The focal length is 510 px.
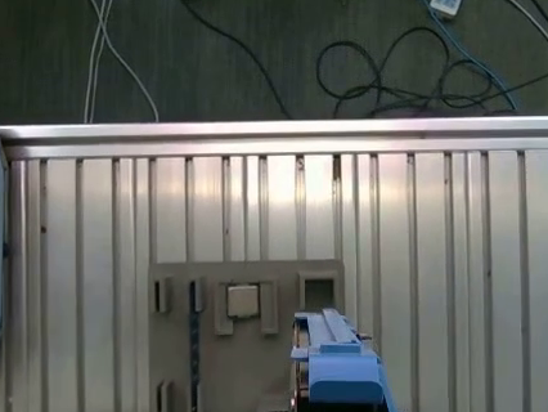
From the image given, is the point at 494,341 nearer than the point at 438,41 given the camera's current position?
Yes

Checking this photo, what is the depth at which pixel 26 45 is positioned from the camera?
1.50 meters

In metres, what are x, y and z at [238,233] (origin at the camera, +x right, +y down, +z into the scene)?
(-0.037, 0.030, 0.554)

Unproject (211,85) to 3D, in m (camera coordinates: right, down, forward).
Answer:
(-0.170, -0.331, 1.447)

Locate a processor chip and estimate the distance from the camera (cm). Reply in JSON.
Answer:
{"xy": [241, 300], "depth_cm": 53.1}

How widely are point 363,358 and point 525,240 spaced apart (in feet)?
1.57

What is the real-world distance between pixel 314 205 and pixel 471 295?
0.20 m

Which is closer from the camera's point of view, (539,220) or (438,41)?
(539,220)

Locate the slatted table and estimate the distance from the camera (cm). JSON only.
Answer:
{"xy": [535, 312], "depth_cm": 52.7}

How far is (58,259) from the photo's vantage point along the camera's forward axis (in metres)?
0.56

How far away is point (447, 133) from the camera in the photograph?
549 mm

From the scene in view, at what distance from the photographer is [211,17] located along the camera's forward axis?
4.795 feet

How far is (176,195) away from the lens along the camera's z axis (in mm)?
561

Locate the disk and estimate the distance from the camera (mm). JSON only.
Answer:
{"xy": [346, 394], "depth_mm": 116}

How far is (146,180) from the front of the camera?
56.5cm

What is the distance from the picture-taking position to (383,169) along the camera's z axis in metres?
0.55

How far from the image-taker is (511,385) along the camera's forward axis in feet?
1.71

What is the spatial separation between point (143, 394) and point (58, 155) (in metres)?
0.28

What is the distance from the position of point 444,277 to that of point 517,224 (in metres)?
0.10

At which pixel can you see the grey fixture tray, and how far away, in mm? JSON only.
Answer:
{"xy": [241, 361], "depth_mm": 531}
